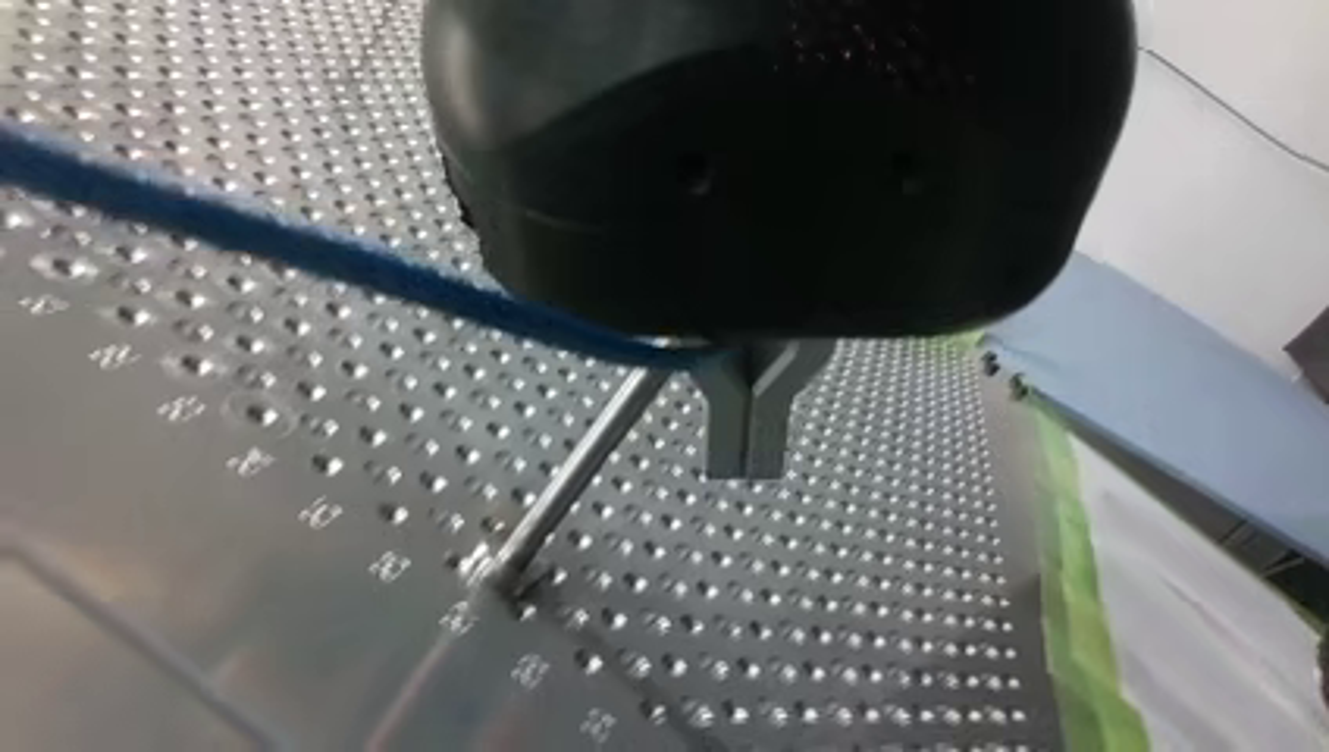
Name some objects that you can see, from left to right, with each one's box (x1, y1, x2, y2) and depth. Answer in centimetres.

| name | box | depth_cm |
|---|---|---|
| metal rod | [470, 370, 671, 595] | 23.7 |
| green tape | [1031, 401, 1150, 752] | 41.2 |

